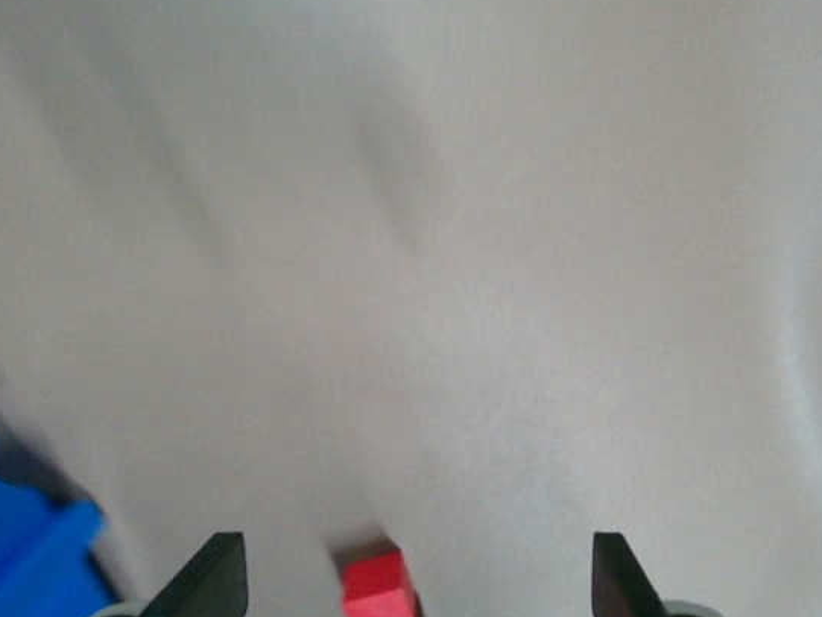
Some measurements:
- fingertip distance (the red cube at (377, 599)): 16.6cm
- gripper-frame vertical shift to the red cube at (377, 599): down 8.3cm
